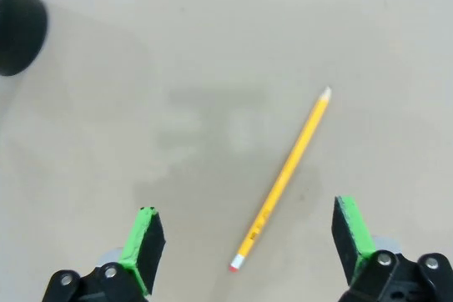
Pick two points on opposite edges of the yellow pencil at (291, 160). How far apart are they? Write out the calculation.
Real size ≈ 18.8 cm
Opposite edges: (233, 271), (330, 89)
Size in the image = √((330 - 233)² + (271 - 89)²) = 206 px
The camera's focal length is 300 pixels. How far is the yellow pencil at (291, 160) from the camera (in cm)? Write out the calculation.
Distance from the camera = focal length × real size / size in the image = 300 × 18.8 / 206 = 27.4 cm
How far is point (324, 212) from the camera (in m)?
0.269
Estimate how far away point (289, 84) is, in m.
0.256
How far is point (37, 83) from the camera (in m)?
0.223
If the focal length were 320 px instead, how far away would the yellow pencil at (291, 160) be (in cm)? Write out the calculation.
Distance from the camera = focal length × real size / size in the image = 320 × 18.8 / 206 = 29.2 cm
